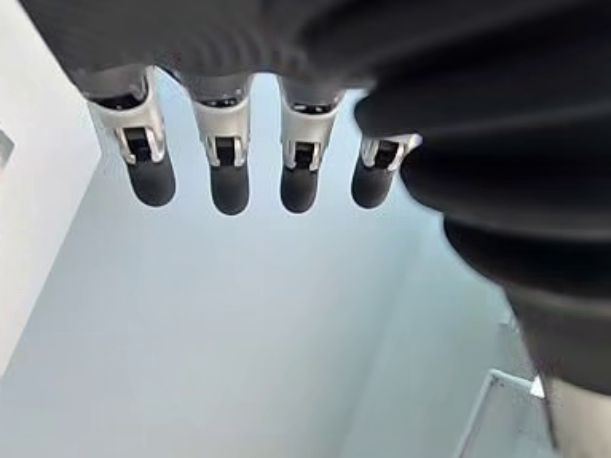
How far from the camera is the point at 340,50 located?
60mm

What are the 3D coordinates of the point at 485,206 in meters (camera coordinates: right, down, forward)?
(0.025, -0.003, 0.067)

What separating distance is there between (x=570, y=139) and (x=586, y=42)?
0.011 meters

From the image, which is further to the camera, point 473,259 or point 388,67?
point 473,259

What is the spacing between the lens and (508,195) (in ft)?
0.208

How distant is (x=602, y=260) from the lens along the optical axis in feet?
0.202

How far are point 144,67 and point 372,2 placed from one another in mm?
61

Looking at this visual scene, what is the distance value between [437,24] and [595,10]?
0.015 meters

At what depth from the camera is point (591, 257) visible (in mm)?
62

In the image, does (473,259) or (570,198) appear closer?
(570,198)

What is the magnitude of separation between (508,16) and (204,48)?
0.161ft

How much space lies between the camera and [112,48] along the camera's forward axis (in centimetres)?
8.8

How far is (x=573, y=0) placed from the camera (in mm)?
45

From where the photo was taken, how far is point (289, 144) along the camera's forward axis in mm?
186

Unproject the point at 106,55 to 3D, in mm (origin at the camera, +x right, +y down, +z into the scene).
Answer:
(-37, -33, 91)

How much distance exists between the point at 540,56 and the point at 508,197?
20 mm

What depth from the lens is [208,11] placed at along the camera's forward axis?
6.9 centimetres

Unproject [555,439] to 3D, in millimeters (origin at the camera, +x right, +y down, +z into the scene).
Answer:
(46, 38, 88)

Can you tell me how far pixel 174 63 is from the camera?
88 mm
